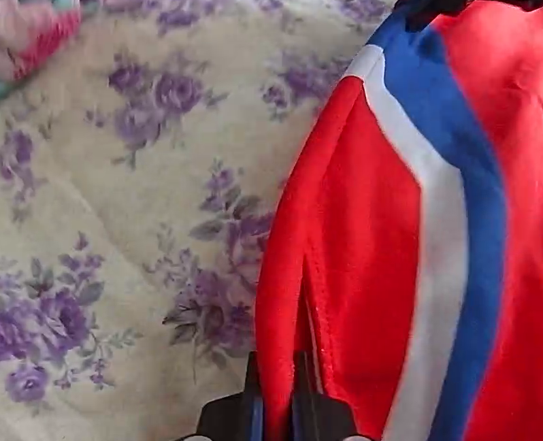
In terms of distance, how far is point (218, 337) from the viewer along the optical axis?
5.74 inches

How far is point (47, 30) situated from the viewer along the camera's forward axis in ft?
0.555

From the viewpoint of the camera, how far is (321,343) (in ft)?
0.403

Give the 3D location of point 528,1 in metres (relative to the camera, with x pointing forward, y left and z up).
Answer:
(0.177, -0.139, 0.125)

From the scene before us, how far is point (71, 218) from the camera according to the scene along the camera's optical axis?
0.518 feet

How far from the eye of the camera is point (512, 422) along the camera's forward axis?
0.127 metres

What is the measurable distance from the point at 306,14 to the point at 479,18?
4.65 inches

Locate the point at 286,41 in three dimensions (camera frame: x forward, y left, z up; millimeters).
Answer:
(210, -8, 96)

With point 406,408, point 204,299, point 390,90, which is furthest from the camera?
point 390,90

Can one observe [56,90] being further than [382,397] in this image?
Yes

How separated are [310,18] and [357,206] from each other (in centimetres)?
13.3

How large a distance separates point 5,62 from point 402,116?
18.4 cm

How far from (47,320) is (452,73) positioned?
225 mm

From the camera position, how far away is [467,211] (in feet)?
0.502

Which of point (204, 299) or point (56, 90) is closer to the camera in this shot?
point (204, 299)

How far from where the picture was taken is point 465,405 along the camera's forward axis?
121mm

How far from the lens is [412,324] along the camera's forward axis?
13.4 centimetres

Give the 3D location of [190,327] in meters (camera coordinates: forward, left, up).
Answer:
(0.146, 0.029, -0.038)

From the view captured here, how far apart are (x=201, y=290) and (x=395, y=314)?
70 millimetres

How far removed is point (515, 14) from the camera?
0.253 metres

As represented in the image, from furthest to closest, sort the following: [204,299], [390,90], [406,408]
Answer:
[390,90], [204,299], [406,408]

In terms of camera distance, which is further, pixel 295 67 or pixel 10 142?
pixel 295 67

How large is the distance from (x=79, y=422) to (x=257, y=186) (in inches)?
4.53
